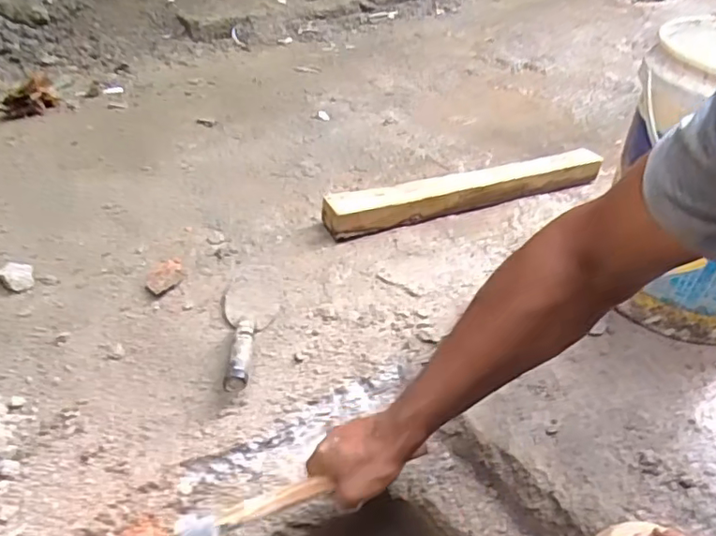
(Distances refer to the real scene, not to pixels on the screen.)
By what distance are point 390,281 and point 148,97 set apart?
0.86m

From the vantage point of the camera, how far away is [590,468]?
0.65 meters

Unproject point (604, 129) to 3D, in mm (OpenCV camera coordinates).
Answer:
(597, -335, 1385)

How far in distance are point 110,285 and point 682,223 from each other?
79.1cm

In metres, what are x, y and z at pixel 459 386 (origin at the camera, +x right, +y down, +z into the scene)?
(0.087, 0.102, 0.489)

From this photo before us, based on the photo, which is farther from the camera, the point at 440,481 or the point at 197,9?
the point at 197,9

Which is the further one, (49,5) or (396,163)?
(49,5)

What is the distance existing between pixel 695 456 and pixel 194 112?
1169mm

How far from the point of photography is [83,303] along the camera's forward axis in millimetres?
843

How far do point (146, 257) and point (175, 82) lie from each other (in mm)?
707

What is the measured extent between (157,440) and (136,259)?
365 mm

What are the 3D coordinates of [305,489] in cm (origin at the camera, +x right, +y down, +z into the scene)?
(-5.1, 21.5, 55.4)

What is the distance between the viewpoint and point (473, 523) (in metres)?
0.66

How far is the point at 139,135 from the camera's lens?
1217 millimetres

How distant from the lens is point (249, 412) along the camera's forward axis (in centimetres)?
70.4

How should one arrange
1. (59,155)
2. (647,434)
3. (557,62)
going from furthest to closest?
(557,62) → (59,155) → (647,434)

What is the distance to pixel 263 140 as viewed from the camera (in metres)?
1.26

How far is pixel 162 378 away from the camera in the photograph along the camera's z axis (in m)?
0.74

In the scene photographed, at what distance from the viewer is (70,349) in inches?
30.41

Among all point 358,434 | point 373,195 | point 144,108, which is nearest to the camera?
point 358,434

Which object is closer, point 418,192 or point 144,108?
point 418,192

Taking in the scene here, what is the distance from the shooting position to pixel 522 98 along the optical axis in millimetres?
1568

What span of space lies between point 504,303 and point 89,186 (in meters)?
0.91
